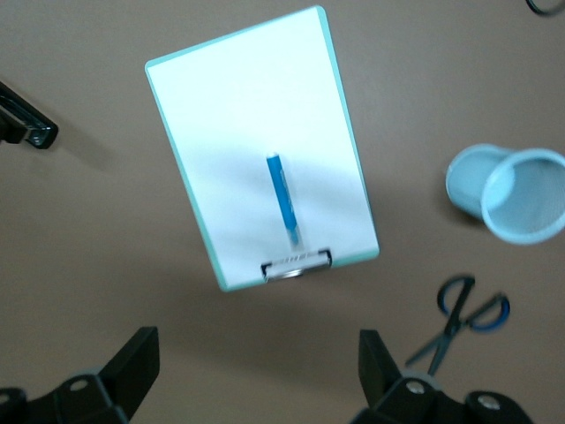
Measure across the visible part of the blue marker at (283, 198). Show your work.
True span ≈ 11.9 cm
Edge pixels: (272, 156), (295, 244)
Span in the image = √((295 − 272)² + (244 − 156)²) = 91 px
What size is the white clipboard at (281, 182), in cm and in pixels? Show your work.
True span ≈ 30.3 cm
Edge pixels: (232, 33), (309, 268)
Span in the image = √((309 − 232)² + (268 − 33)²) = 247 px
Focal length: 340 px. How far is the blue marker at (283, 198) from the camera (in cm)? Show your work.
Distance from the camera = focal length × true span ÷ span in the image = 340 × 11.9 ÷ 91 = 44.5 cm
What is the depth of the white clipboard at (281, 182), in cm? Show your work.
Distance from the camera = focal length × true span ÷ span in the image = 340 × 30.3 ÷ 247 = 41.7 cm
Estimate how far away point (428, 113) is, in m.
0.403
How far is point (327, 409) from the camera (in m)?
0.514
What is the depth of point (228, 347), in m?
0.499
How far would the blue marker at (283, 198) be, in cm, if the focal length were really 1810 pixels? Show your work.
Distance from the camera = focal length × true span ÷ span in the image = 1810 × 11.9 ÷ 91 = 236.7 cm
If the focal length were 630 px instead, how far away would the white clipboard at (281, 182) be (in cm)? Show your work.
Distance from the camera = focal length × true span ÷ span in the image = 630 × 30.3 ÷ 247 = 77.3 cm
